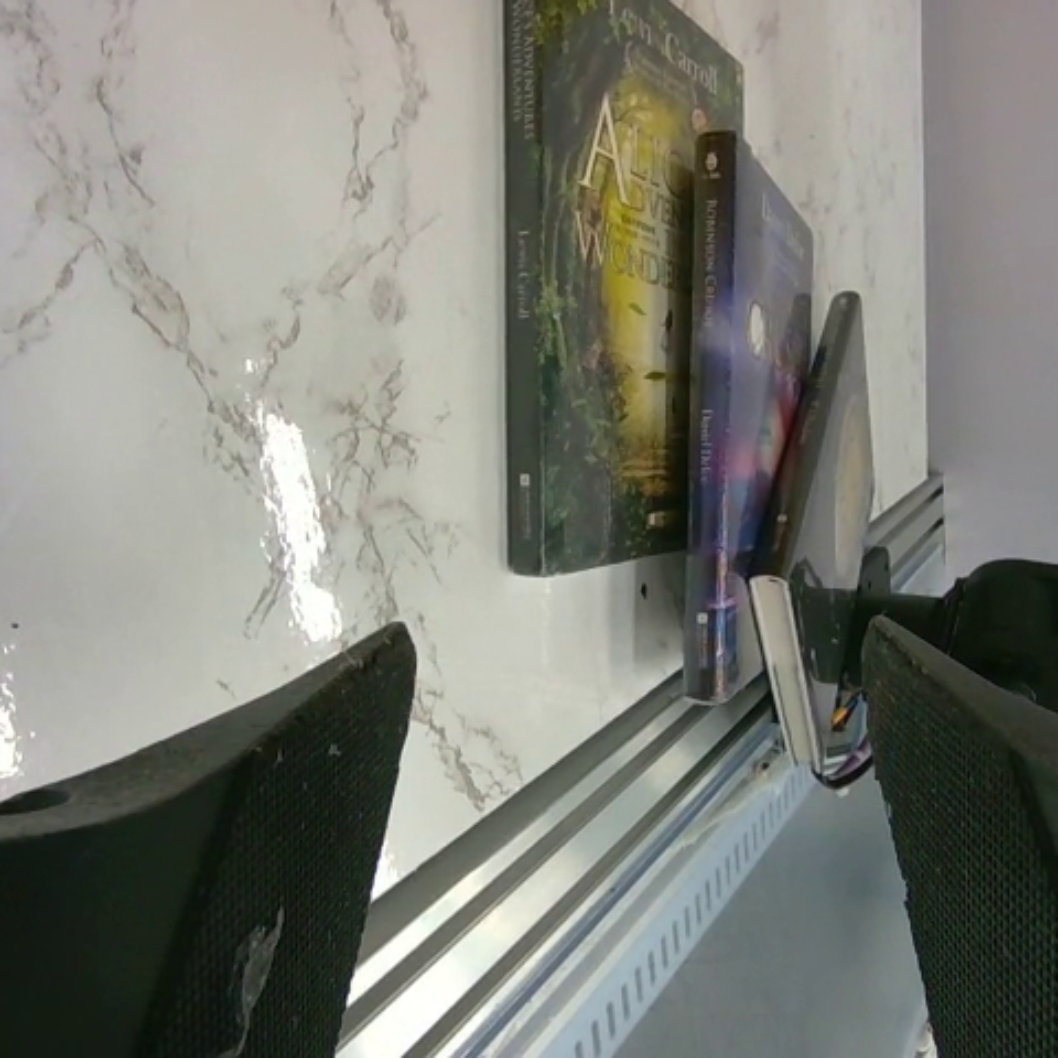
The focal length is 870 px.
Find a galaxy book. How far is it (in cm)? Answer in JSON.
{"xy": [728, 419], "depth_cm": 32.8}
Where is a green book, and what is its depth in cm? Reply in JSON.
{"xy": [609, 287], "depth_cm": 30.5}
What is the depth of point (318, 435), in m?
0.225
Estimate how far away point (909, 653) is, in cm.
12.5
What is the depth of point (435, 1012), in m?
0.272
